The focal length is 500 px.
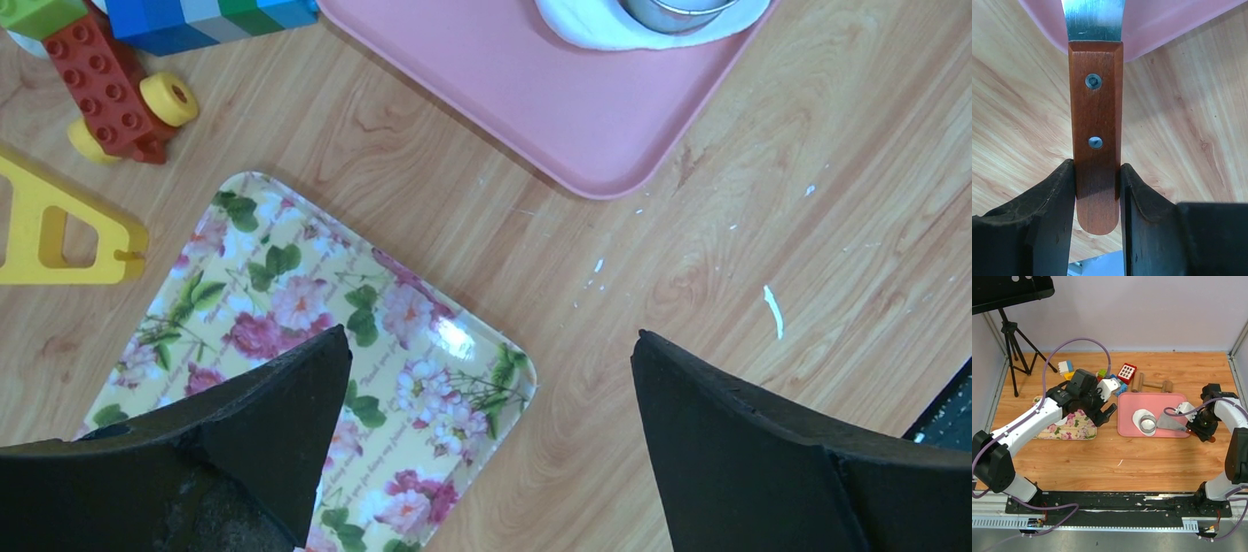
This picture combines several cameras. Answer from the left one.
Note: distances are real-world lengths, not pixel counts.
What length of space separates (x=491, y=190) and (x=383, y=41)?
0.102 m

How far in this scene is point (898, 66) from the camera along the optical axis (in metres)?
0.267

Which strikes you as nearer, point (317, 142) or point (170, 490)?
point (170, 490)

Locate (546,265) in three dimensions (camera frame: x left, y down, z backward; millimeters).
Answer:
(-30, -8, -291)

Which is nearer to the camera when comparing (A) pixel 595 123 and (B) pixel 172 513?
(B) pixel 172 513

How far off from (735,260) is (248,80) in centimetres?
29.9

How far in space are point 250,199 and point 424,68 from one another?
12.6 centimetres

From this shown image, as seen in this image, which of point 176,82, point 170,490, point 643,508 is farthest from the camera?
point 643,508

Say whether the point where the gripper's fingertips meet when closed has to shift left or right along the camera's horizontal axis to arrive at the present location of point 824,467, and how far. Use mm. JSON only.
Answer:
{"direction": "right", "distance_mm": 45}

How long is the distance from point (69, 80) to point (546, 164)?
0.841 ft

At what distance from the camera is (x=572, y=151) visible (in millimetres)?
279

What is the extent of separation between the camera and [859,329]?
0.288m

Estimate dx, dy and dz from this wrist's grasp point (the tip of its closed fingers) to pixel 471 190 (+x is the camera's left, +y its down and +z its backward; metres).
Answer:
(0.012, -0.069, -0.137)

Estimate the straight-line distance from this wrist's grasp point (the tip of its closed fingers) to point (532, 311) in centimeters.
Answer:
14.7

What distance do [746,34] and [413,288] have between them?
0.231 m

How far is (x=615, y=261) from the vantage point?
28.8cm

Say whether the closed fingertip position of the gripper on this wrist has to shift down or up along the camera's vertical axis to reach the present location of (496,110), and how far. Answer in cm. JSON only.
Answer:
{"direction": "up", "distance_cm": 11.2}

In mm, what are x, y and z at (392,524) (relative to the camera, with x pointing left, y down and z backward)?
(66, 155, -314)

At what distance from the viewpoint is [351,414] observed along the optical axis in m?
0.303

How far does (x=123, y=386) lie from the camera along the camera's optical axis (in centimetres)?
30.4

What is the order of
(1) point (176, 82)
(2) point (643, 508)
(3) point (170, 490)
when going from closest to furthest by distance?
1. (3) point (170, 490)
2. (1) point (176, 82)
3. (2) point (643, 508)

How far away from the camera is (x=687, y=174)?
0.279 meters

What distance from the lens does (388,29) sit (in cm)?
27.4

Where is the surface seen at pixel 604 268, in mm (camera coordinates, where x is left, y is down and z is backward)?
(-64, -6, -289)

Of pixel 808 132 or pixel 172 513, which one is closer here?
pixel 172 513

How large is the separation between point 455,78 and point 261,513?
24.3 cm

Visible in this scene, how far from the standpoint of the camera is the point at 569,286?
0.291 meters
